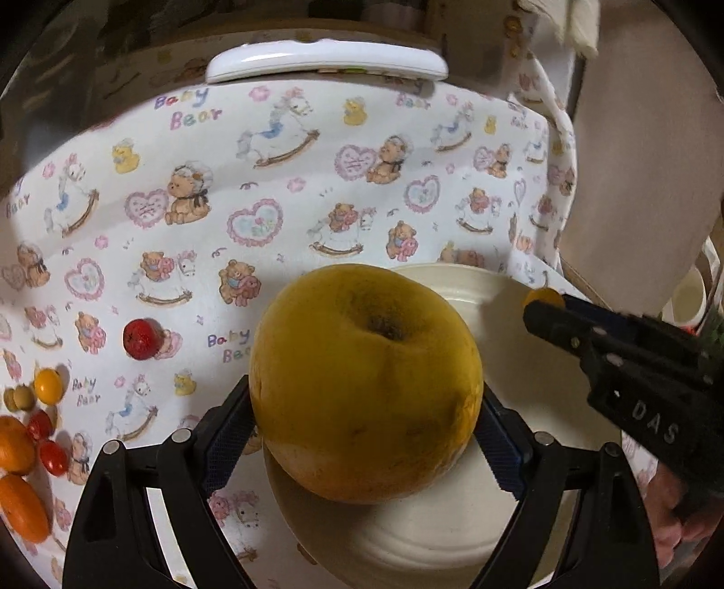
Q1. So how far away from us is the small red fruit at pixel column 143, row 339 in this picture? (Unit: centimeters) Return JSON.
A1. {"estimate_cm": 13.5}

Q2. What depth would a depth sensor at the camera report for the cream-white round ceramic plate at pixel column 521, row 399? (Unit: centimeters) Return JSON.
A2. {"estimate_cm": 14.2}

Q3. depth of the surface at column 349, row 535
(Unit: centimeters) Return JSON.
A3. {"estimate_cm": 8.5}

